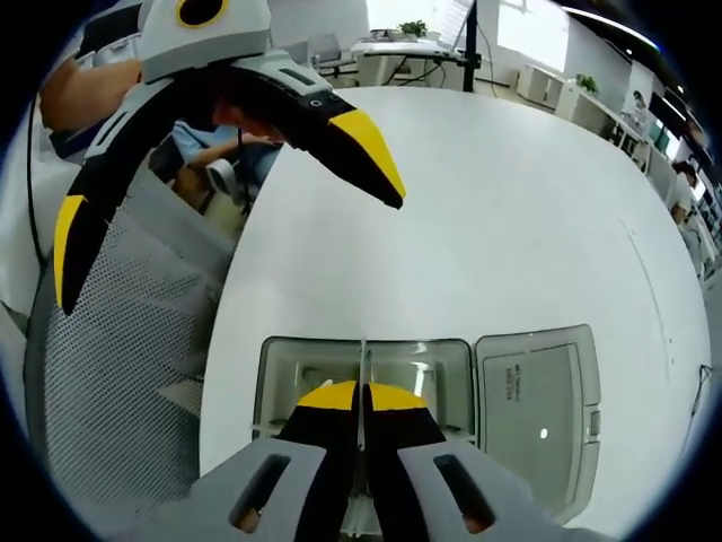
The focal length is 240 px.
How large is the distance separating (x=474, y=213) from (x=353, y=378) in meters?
0.20

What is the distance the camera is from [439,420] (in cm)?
13.2

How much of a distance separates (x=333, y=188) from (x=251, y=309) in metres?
0.16

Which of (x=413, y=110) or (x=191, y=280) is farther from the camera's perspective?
(x=413, y=110)

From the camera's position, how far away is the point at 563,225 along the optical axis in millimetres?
209

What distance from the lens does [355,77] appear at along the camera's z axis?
2.76 metres

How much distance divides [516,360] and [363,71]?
3.05 metres

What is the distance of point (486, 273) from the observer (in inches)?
7.35

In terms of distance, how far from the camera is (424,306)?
0.583 ft

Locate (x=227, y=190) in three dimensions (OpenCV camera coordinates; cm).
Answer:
(-50.1, -32.0, 74.7)

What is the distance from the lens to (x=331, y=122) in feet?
0.28

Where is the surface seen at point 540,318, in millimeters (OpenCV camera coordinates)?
(153, 36, 160)

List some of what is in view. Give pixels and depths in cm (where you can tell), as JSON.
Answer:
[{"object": "lid", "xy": [540, 408], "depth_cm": 10.6}, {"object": "clear divider", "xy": [363, 359]}, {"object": "open plastic box", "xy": [276, 374], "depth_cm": 12.8}]

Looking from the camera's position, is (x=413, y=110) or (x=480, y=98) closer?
(x=413, y=110)

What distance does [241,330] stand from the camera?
0.587 feet

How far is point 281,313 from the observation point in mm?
184

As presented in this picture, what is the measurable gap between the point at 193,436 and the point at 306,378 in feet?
0.47

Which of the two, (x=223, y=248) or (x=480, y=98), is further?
(x=480, y=98)
